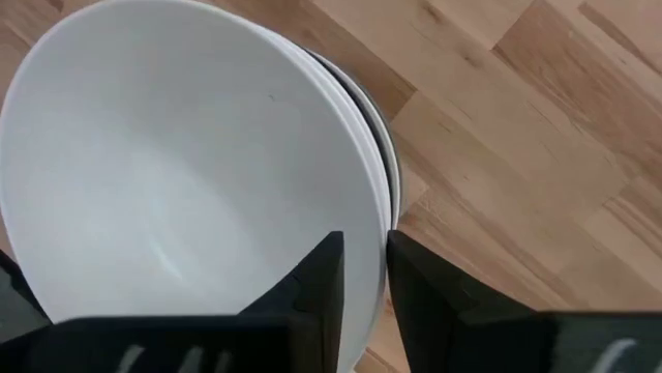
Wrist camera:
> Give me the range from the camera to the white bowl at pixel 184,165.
0.157 m
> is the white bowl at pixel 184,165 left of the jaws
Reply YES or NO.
YES
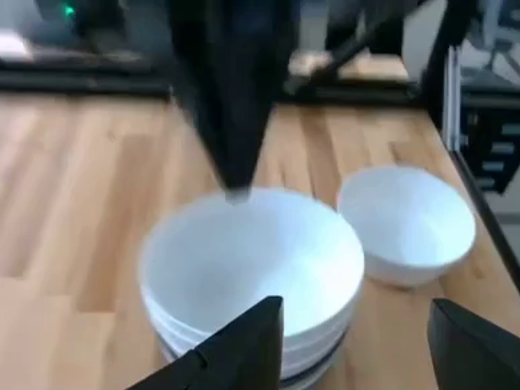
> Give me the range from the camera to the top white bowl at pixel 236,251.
0.355 m
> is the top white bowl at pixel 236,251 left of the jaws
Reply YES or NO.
YES
